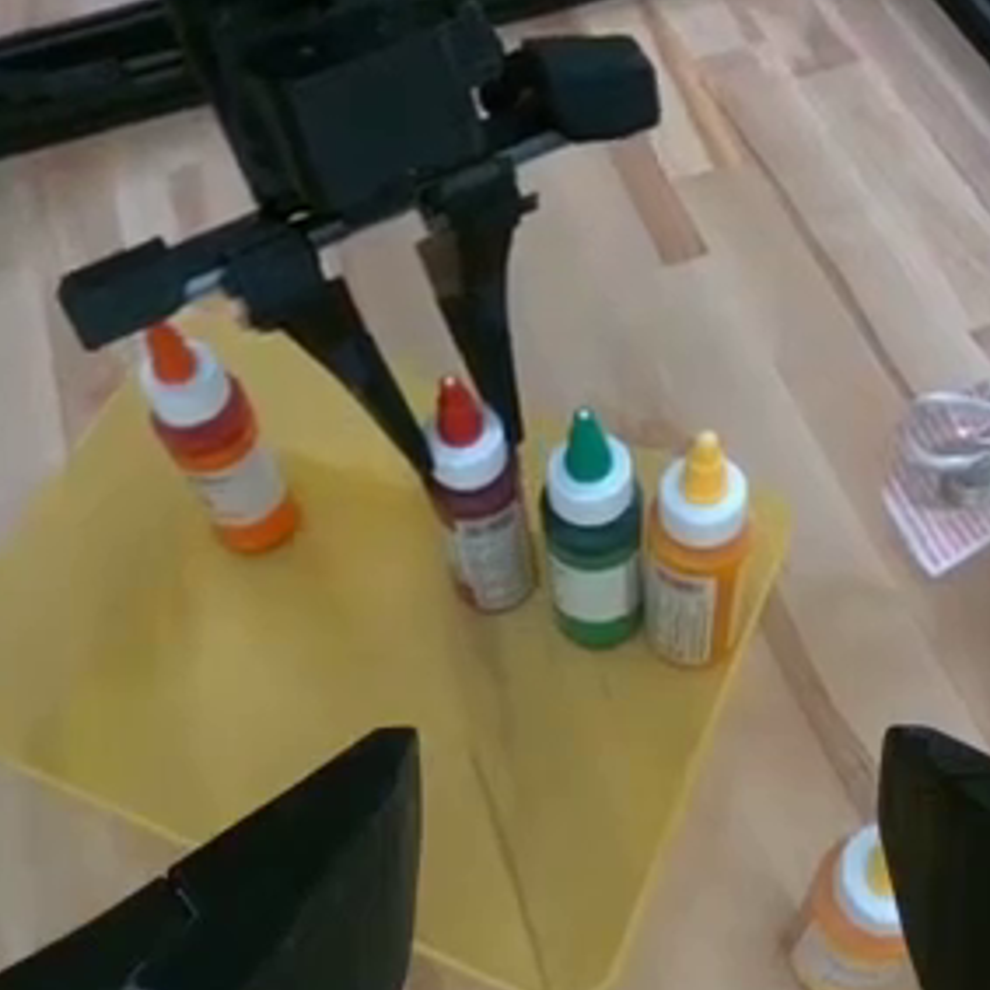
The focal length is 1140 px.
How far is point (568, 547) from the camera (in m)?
0.378
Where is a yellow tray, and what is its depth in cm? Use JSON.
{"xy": [148, 666], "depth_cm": 44.2}
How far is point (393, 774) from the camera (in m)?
0.093
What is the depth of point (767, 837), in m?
0.397
